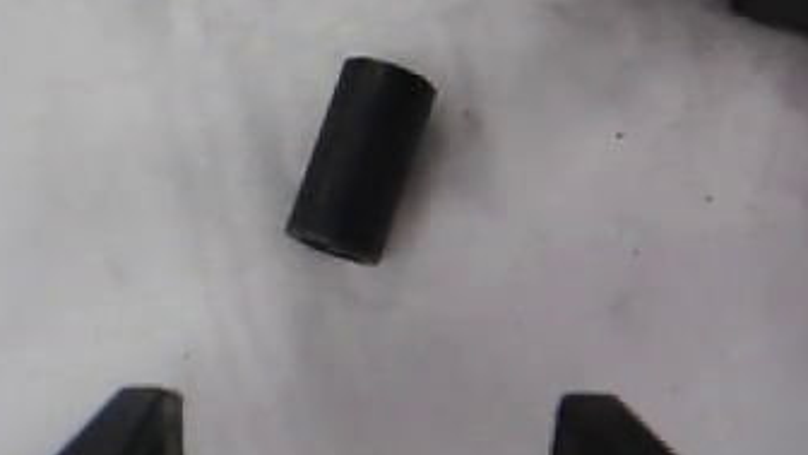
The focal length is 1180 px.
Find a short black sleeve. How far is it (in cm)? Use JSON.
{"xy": [366, 160], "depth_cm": 20.3}
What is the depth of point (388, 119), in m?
0.205
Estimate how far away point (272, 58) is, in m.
0.220
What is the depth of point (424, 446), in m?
0.211
